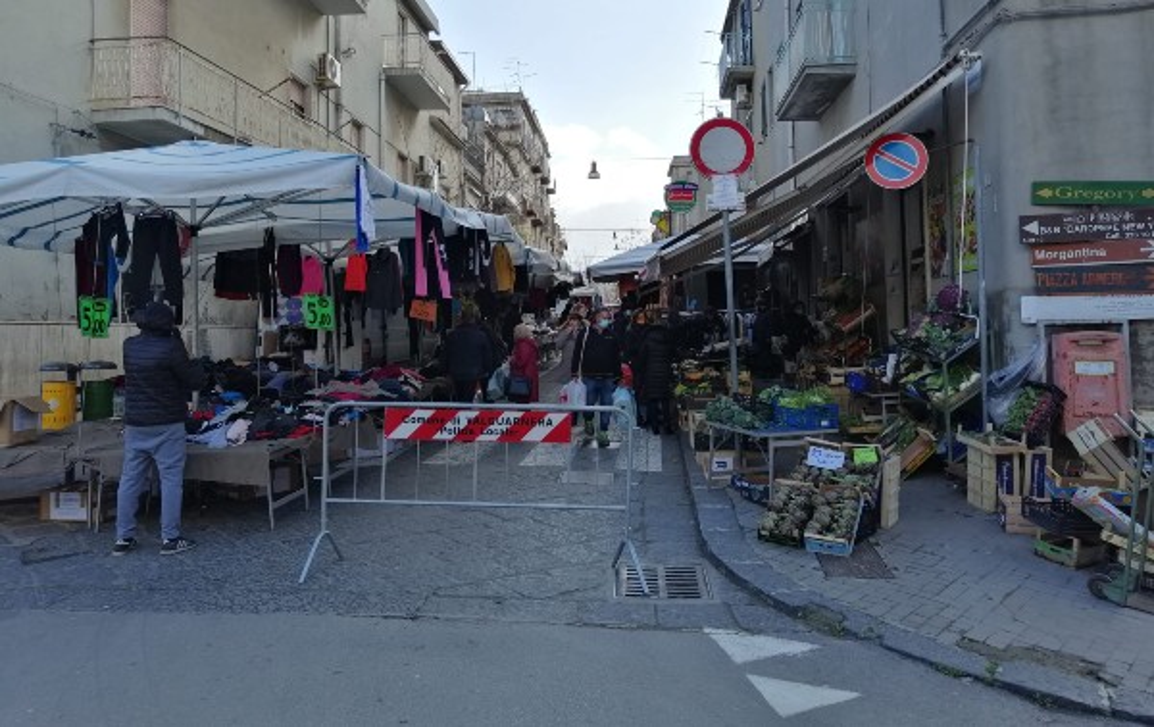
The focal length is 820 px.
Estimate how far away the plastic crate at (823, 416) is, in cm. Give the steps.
Edges: (808, 416), (839, 416)
True span ≈ 27.1 cm
Span in pixels = 839 - 808 = 31 px
Distance = focal length × true span / span in pixels = 820 × 27.1 / 31 = 716.8 cm
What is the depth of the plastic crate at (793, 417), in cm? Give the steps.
Edges: (774, 417), (807, 418)
True span ≈ 29.7 cm
Span in pixels = √((807 - 774)² + (418 - 417)²) = 33 px
Distance = focal length × true span / span in pixels = 820 × 29.7 / 33 = 738.0 cm
